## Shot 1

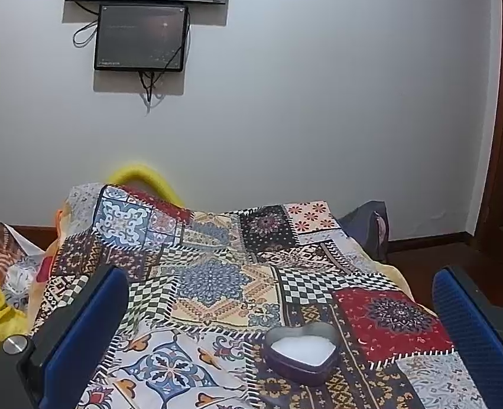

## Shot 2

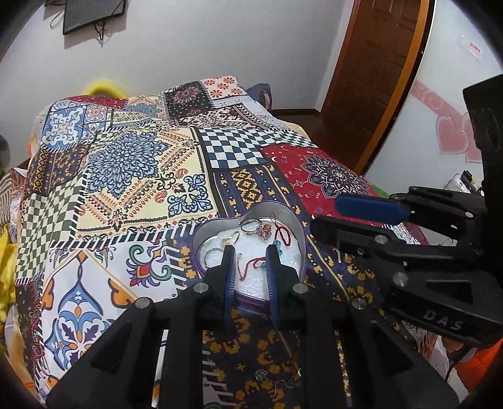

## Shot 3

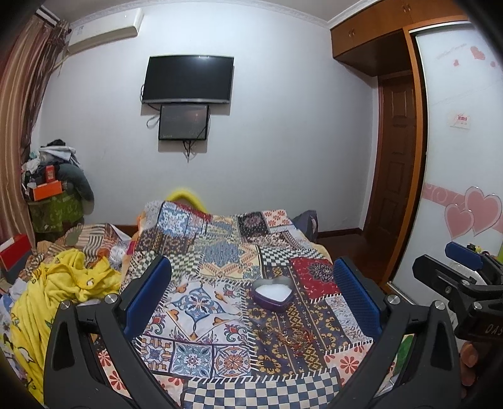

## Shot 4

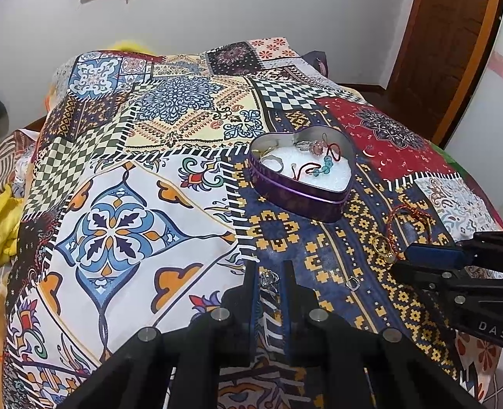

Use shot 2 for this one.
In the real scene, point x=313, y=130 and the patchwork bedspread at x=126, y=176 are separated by 188 cm, point to point.
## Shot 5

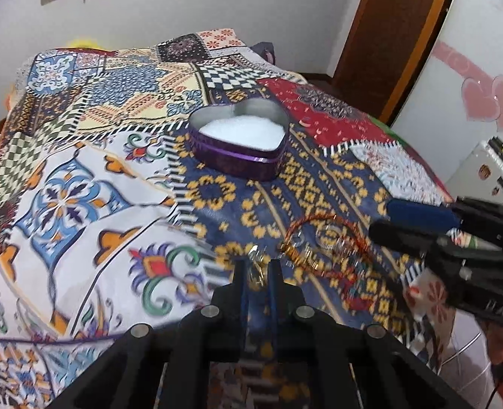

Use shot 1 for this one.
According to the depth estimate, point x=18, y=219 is 155 cm from the camera.
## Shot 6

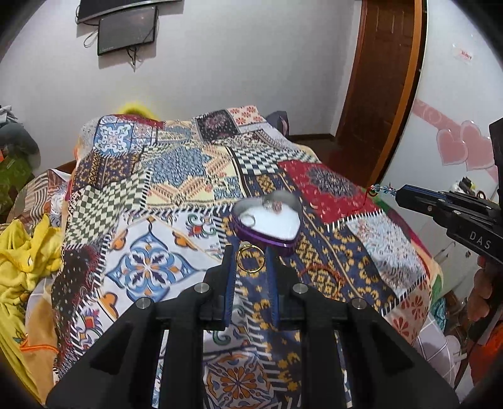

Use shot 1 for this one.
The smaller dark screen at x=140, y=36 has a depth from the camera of 135 cm.
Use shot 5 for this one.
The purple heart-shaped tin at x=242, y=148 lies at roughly 18 cm from the camera.
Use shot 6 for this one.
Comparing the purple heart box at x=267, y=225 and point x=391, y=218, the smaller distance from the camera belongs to the purple heart box at x=267, y=225.
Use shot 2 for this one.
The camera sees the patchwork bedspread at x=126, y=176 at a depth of 20 cm.
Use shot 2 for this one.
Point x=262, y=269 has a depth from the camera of 15 cm.
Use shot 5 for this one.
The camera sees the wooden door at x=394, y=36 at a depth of 114 cm.
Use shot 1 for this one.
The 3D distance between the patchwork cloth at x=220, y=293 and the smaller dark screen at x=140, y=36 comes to 121 cm.
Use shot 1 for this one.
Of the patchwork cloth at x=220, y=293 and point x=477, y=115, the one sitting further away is point x=477, y=115.
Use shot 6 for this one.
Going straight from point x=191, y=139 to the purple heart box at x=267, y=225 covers 52 cm.
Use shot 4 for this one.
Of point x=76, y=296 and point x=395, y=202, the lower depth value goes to point x=76, y=296.
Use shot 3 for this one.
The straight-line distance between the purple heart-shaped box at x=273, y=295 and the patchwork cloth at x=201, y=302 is 16 cm.
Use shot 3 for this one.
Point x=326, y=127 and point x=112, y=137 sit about 199 cm from each other.
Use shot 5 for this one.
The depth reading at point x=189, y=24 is 104 cm.
